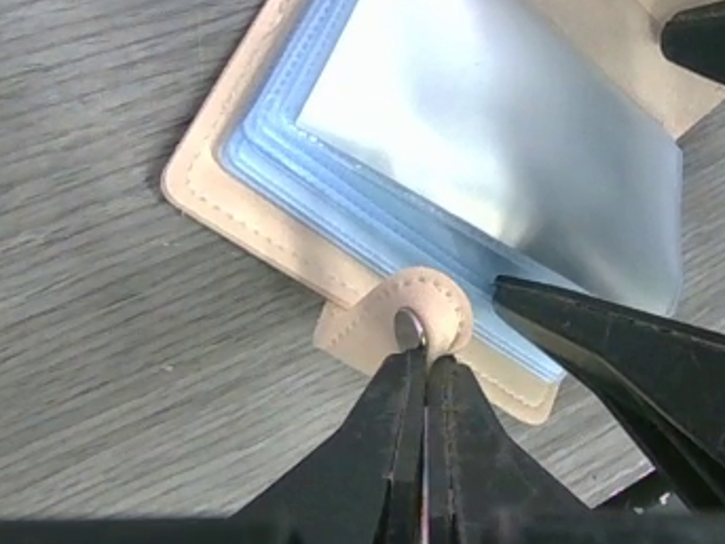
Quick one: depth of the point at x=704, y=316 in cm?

approx. 24.7 cm

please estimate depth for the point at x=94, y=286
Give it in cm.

approx. 17.9 cm

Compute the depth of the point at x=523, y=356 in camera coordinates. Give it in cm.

approx. 20.6 cm

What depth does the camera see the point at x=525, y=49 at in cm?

approx. 19.0 cm

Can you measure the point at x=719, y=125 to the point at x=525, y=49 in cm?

approx. 8.1 cm

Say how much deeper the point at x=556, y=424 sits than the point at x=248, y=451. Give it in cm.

approx. 3.4 cm

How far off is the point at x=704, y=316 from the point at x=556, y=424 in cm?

approx. 5.6 cm

